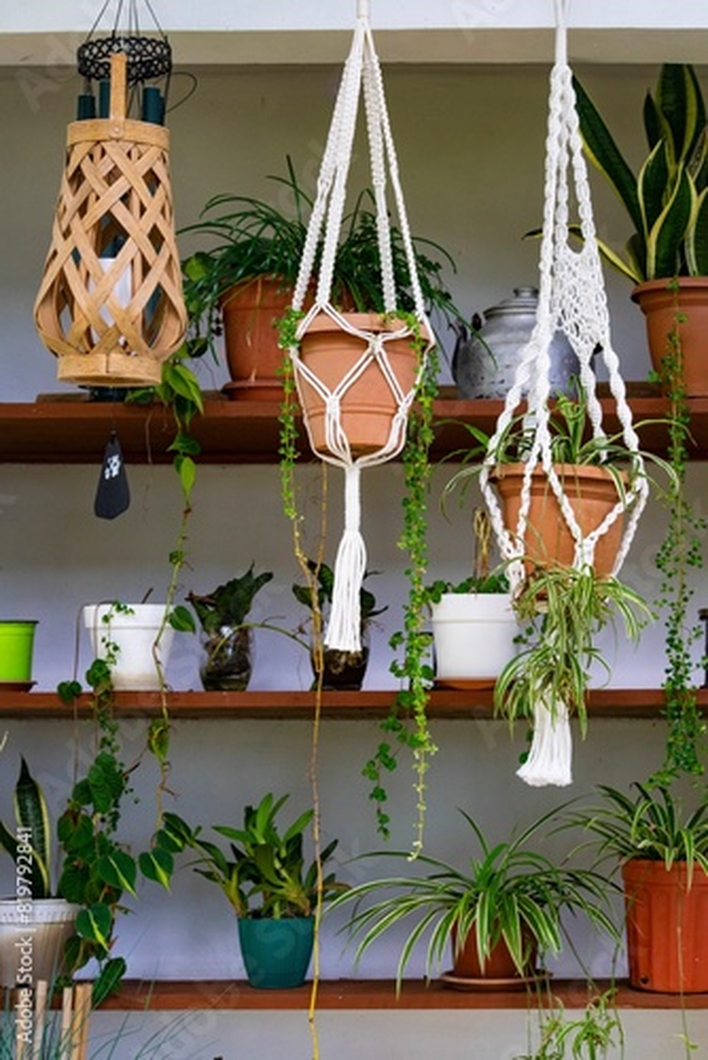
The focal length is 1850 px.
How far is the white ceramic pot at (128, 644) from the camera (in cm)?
348.6
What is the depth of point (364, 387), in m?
2.947
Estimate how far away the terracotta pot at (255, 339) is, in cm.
345.7
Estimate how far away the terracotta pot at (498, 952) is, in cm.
339.1
